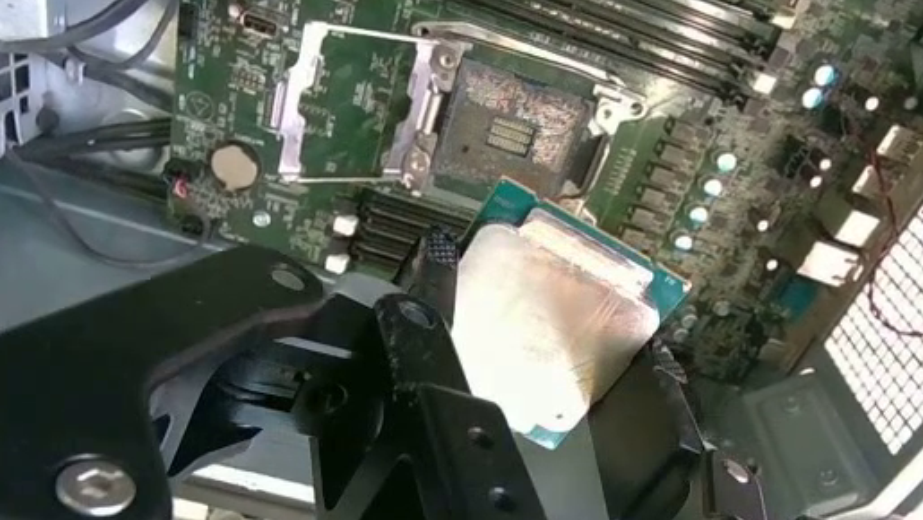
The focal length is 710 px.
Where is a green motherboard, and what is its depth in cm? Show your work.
Location: (680, 88)
Opposite edges: (174, 158), (862, 158)
Span in the image = 862 − 174 = 688 px
Physical span ≈ 30.3 cm
Depth = focal length × physical span / span in the image = 710 × 30.3 / 688 = 31.3 cm
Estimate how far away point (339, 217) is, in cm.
31.7
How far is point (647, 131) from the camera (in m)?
0.307
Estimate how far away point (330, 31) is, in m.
0.287
